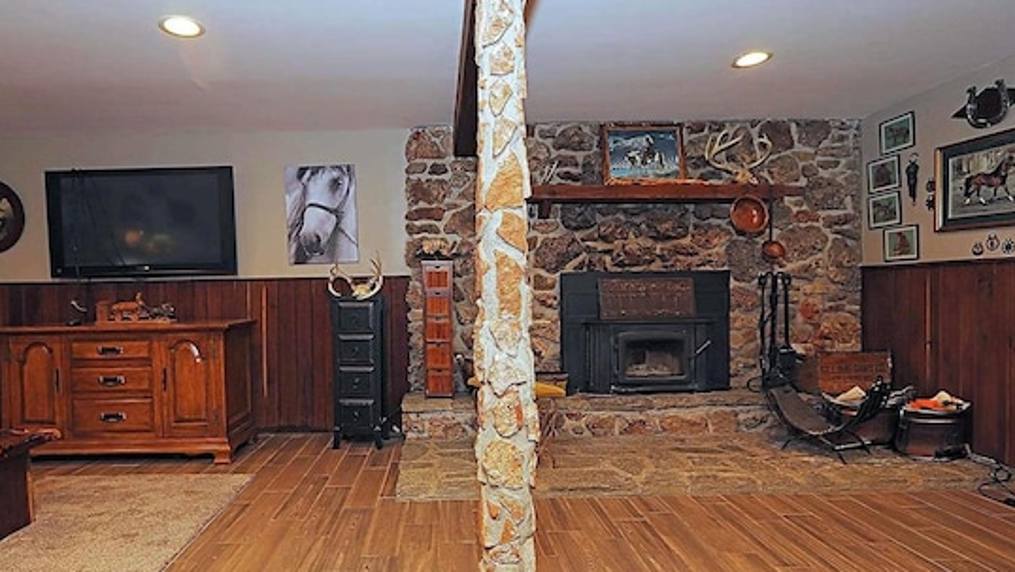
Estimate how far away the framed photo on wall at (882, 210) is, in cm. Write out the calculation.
Edge pixels: (884, 192), (884, 228)
Real span ≈ 25.6 cm
Apparent span = 228 - 192 = 36 px
Focal length ≈ 670 px
Distance from the camera = focal length * real span / apparent span = 670 * 25.6 / 36 = 476.4 cm
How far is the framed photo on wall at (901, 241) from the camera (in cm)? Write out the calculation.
Edge pixels: (901, 225), (901, 261)
Real span ≈ 25.0 cm
Apparent span = 261 - 225 = 36 px
Distance from the camera = focal length * real span / apparent span = 670 * 25.0 / 36 = 465.3 cm
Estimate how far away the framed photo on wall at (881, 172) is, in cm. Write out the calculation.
Edge pixels: (883, 157), (883, 191)
Real span ≈ 24.7 cm
Apparent span = 191 - 157 = 34 px
Distance from the camera = focal length * real span / apparent span = 670 * 24.7 / 34 = 486.7 cm
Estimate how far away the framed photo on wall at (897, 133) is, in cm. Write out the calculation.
Edge pixels: (913, 112), (881, 154)
Real span ≈ 37.4 cm
Apparent span = sqrt((913 - 881)^2 + (154 - 112)^2) = 53 px
Distance from the camera = focal length * real span / apparent span = 670 * 37.4 / 53 = 472.8 cm
